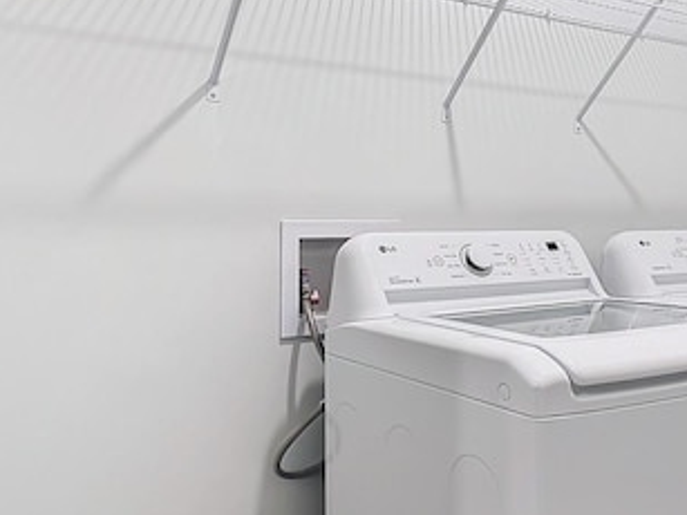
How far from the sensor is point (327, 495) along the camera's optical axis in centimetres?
162

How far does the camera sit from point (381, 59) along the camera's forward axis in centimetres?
183

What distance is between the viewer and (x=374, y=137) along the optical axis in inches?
72.1

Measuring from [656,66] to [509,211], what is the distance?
74 centimetres

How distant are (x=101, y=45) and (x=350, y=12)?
55 centimetres

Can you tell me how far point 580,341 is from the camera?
117 centimetres

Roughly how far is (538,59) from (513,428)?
1278mm

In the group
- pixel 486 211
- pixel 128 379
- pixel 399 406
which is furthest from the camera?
pixel 486 211

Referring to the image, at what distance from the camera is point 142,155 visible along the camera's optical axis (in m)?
1.59

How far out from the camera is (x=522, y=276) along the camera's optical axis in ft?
5.73

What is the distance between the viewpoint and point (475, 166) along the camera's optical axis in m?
1.98

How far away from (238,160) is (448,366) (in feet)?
2.31

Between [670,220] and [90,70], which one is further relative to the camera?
[670,220]

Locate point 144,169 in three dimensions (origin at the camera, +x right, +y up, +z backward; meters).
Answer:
(-0.38, 0.18, -1.59)

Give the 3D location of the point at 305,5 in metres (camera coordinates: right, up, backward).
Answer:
(-0.08, 0.56, -1.74)

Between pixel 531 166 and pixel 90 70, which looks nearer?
pixel 90 70

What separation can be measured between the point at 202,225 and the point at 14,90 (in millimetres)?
416

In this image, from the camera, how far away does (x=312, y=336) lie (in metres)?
1.77

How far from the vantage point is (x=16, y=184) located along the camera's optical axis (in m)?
1.49

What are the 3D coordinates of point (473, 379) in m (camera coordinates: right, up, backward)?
(0.20, -0.18, -1.16)

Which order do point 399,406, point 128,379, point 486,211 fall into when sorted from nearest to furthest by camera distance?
point 399,406 → point 128,379 → point 486,211

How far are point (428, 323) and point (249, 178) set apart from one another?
0.52 metres

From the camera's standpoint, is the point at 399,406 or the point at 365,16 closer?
the point at 399,406
